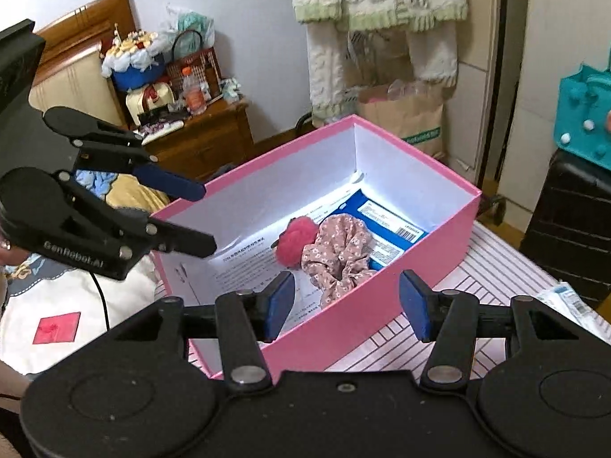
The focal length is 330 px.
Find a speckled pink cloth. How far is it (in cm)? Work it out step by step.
Location: (336, 262)
Edges: (307, 273), (370, 234)
Apparent span = √((370 - 307)² + (273 - 234)²) = 74 px
True span ≈ 8.3 cm
Distance = focal length × true span / apparent span = 330 × 8.3 / 74 = 37.0 cm
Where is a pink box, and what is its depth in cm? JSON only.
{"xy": [267, 191], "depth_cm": 41.0}
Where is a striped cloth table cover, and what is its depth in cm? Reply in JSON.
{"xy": [492, 272], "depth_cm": 36.7}
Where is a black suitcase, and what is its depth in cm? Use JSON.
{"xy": [594, 219], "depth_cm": 69.5}
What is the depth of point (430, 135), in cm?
124.2
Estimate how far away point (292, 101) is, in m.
1.656
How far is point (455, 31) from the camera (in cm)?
108.9
